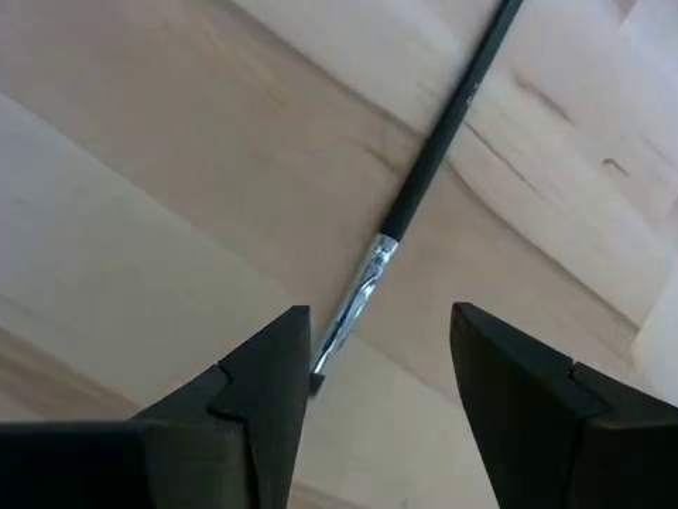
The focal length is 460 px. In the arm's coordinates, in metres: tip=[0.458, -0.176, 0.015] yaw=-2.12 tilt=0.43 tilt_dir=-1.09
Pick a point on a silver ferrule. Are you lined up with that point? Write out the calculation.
Silver ferrule: at (370, 276)
Spot straight below the gripper: (367, 320)
Error right in the picture: about 0.001 m
Error up in the picture: about 0.012 m
Picture right, in the arm's axes = (cos(yaw), sin(yaw)) = (cos(-2.12), sin(-2.12)) = (-0.522, -0.853)
Picture up, in the arm's axes = (-sin(yaw), cos(yaw)) = (0.853, -0.522)
Move = error right * picture right + error up * picture up = 0.001 * (-0.522, -0.853) + 0.012 * (0.853, -0.522) = (0.010, -0.007) m
New position = tip + move = (0.458, -0.176) + (0.010, -0.007) = (0.468, -0.183) m
Distance to move = sqrt(0.010^2 + (-0.007)^2) = 0.012 m
Lined up (within 0.02 m)? 0.012 < 0.02, so yes
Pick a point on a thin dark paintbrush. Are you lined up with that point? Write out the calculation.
Thin dark paintbrush: at (423, 180)
Spot straight below the gripper: (367, 320)
Error right in the picture: about 0.015 m
Error up in the picture: about 0.040 m
Picture right, in the arm's axes = (cos(yaw), sin(yaw)) = (cos(-2.12), sin(-2.12)) = (-0.522, -0.853)
Picture up, in the arm's axes = (-sin(yaw), cos(yaw)) = (0.853, -0.522)
Move = error right * picture right + error up * picture up = 0.015 * (-0.522, -0.853) + 0.040 * (0.853, -0.522) = (0.026, -0.034) m
New position = tip + move = (0.458, -0.176) + (0.026, -0.034) = (0.484, -0.210) m
Distance to move = sqrt(0.026^2 + (-0.034)^2) = 0.043 m
Lined up (within 0.02 m)? 0.043 >= 0.02, so no
